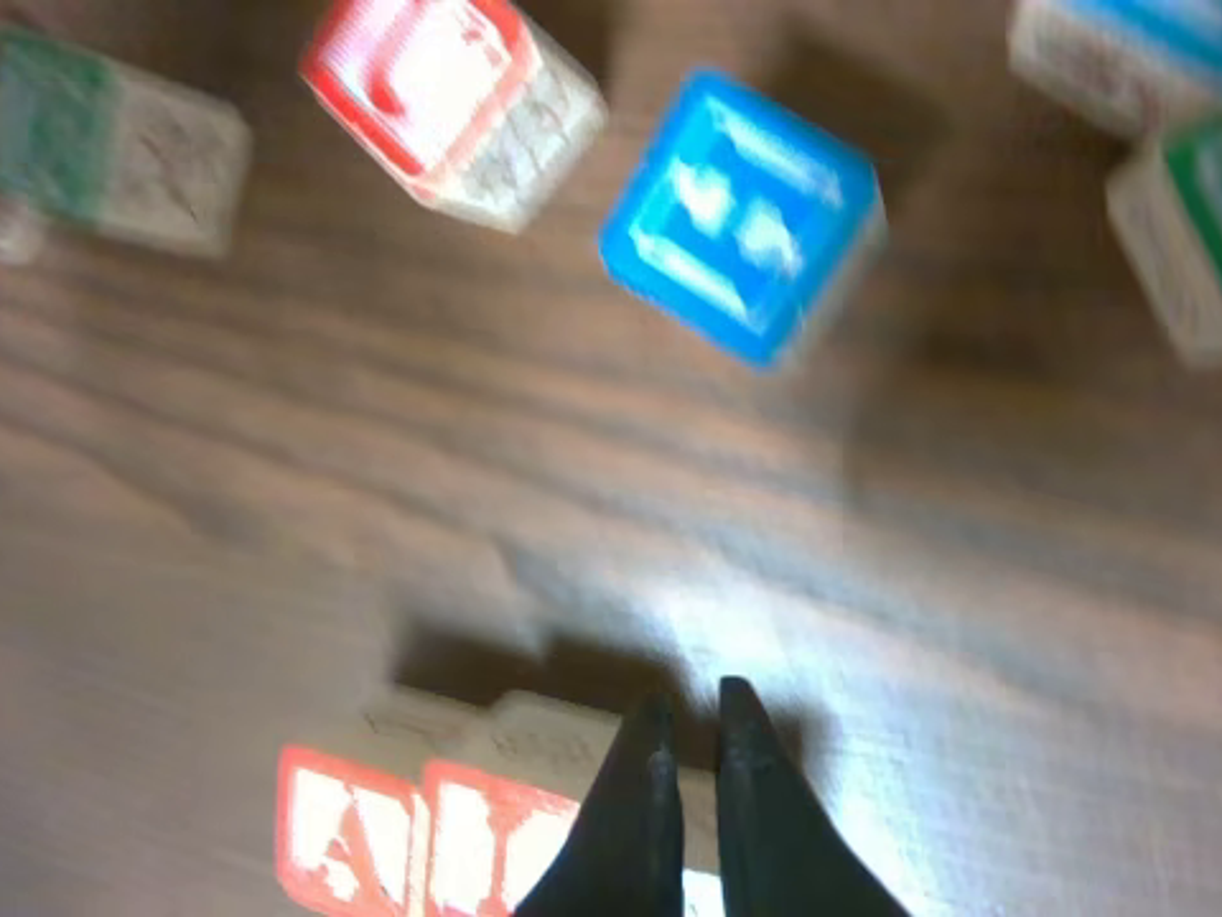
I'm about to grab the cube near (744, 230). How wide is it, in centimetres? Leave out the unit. 3.1
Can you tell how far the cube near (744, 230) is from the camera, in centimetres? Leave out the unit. 11.3
